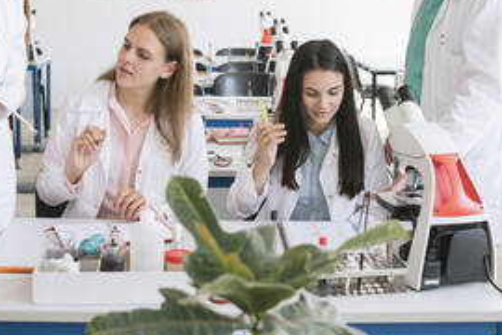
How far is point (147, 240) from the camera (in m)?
1.55
